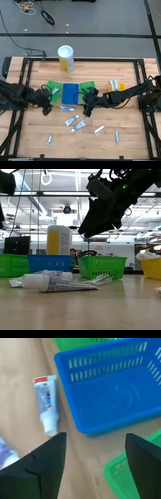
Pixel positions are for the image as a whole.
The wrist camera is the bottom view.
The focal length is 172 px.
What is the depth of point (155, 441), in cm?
17.5
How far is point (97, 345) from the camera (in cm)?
22.1
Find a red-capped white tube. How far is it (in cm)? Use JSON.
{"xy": [45, 404], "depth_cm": 22.9}
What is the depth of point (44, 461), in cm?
6.7
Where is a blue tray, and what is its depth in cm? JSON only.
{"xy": [127, 387], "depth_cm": 25.8}
